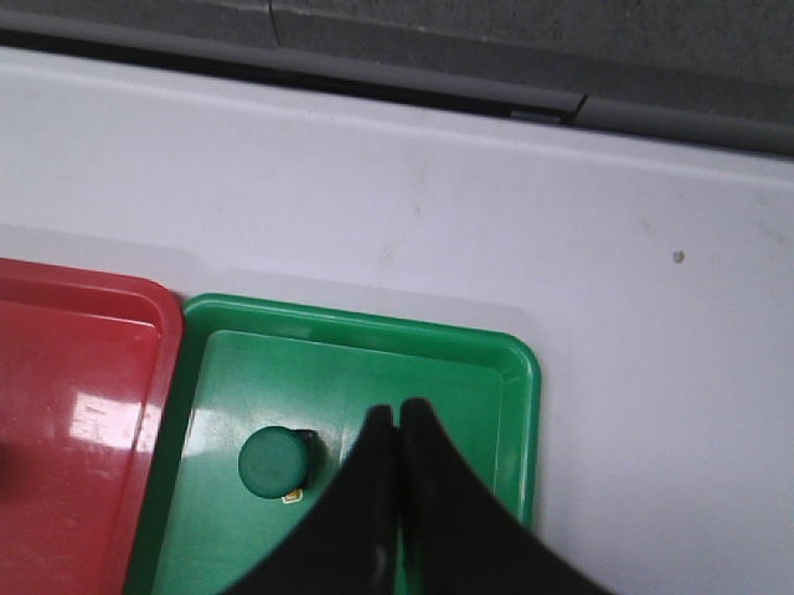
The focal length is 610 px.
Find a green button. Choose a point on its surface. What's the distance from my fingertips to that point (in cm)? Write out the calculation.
Where the fingertips would meet: at (408, 450), depth ≈ 11.7 cm
Green button: at (274, 458), depth ≈ 33.3 cm
Ahead = object depth - fingertip depth = 33.3 - 11.7 = 21.6 cm
Right of the fingertips ≈ -6.7 cm
Down from the fingertips ≈ 6.3 cm
Total distance = sqrt(ahead^2 + right^2 + down^2) = sqrt(21.6^2 + (-6.7)^2 + 6.3^2) = 23.5 cm
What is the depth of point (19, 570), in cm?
38.1
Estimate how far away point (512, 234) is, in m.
0.458
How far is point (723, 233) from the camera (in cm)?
46.4
